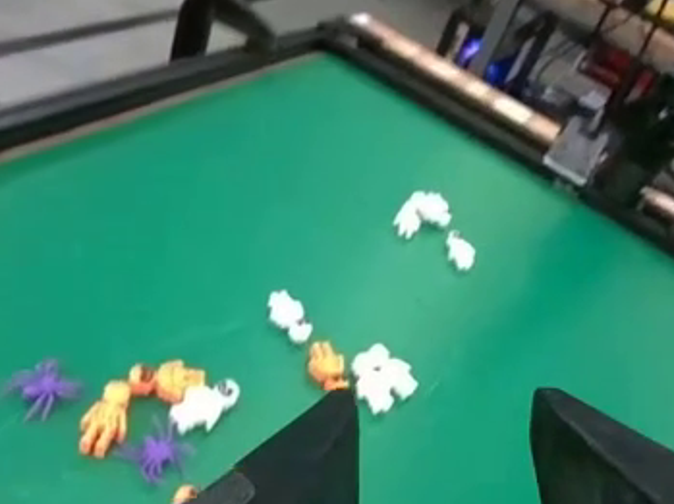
Q1. If I slice the image with a vertical cut through the gripper, which piece, left or right, would contain the small orange figurine @ x=105, y=421?
A) right B) left
A1. B) left

Q2. Suppose the small orange figurine @ x=105, y=421 gets flicked horizontally so it crosses the whole picture before leaving. Does it go right or left?
A) right B) left
A2. A) right

Q3. Which side of the tiny purple spider @ x=37, y=383 do I put my fingers on to slide it farther from the gripper, left or right, in the camera view?
A) right B) left
A3. A) right

